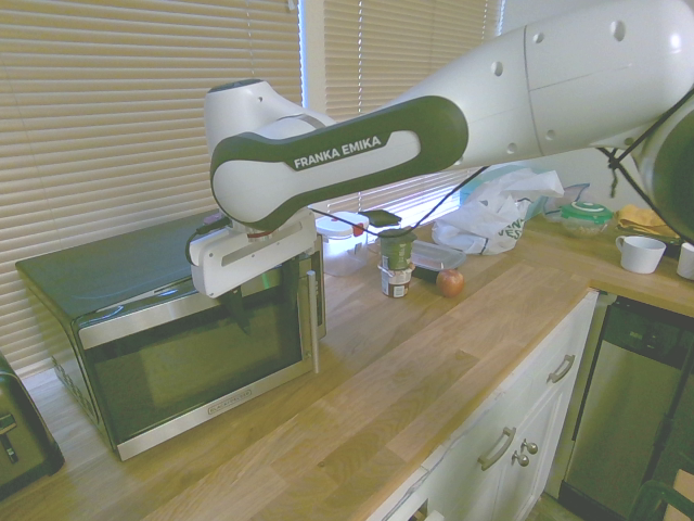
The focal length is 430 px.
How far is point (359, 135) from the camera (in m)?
0.36
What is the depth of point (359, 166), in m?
0.37
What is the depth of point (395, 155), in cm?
35.8
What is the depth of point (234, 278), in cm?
58.2
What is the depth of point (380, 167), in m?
0.37
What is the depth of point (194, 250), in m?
0.54
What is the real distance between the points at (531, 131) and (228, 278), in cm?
40.1
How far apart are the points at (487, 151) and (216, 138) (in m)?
0.31
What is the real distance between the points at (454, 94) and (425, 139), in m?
0.04
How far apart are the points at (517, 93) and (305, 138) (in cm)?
17.6
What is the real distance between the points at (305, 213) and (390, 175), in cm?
27.9
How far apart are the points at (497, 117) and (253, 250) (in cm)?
36.5
